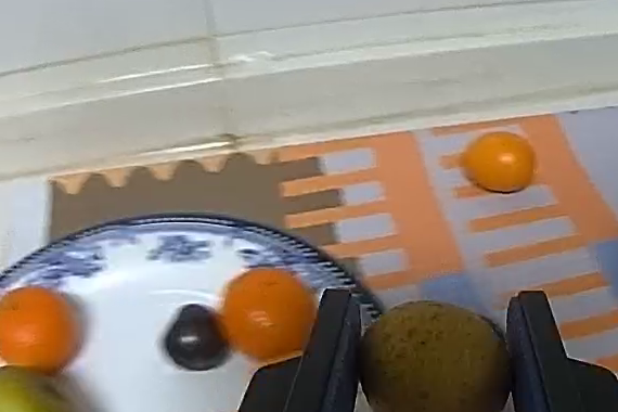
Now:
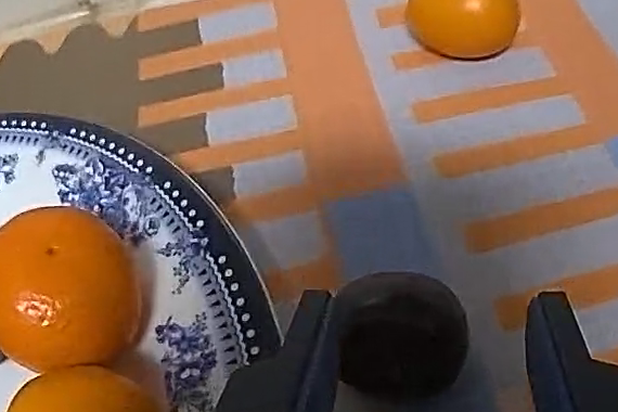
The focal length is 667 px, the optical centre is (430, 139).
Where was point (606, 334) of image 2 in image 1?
[584, 354]
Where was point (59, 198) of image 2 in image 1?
[247, 271]
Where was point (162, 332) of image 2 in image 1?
hidden
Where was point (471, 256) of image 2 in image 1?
[506, 311]
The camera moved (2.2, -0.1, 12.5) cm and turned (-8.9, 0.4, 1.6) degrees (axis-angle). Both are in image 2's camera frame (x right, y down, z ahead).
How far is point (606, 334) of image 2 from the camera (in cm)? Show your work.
In image 1: (584, 354)
Lens distortion: too large to triangulate
Estimated depth ≈ 15.3 cm
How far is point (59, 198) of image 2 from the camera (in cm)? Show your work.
In image 1: (247, 271)
Lens distortion: too large to triangulate
Estimated depth ≈ 16.8 cm
